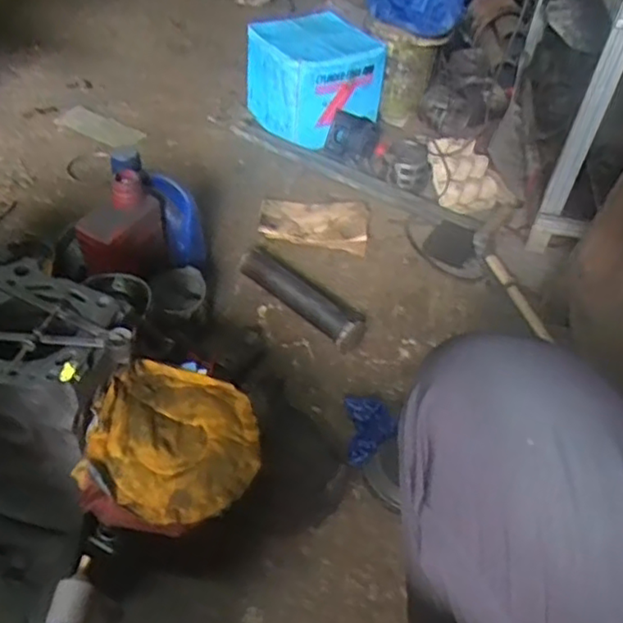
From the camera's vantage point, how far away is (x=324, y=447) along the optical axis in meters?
0.831

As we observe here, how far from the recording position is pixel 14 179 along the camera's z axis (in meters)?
1.209

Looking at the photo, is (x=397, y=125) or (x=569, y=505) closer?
(x=569, y=505)

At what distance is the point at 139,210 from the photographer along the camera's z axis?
88.0 cm

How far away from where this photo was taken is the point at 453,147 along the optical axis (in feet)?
4.072

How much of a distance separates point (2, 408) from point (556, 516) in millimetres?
458

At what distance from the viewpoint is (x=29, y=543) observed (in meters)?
0.653

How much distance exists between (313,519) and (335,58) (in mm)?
896

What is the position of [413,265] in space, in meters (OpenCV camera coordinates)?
(0.176, -0.080, 1.122)

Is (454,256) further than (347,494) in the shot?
Yes

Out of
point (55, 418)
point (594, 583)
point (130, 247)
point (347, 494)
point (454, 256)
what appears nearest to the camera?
point (594, 583)

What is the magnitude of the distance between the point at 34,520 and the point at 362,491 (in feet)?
1.208

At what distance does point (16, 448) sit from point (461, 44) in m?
1.495

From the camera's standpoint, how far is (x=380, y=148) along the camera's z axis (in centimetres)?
138.6

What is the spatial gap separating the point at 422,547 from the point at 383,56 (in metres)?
1.174

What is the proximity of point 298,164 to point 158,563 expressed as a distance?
2.740 feet

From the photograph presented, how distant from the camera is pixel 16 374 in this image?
54.7 centimetres

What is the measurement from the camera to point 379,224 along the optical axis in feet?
3.883

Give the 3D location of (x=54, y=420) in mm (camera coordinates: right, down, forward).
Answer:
(-223, 95, 565)

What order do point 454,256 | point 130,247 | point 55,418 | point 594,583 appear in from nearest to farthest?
point 594,583
point 55,418
point 130,247
point 454,256

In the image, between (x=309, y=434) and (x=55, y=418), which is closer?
(x=55, y=418)

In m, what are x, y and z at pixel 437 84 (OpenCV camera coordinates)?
(0.298, -0.537, 1.539)

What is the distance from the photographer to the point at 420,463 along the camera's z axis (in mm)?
383
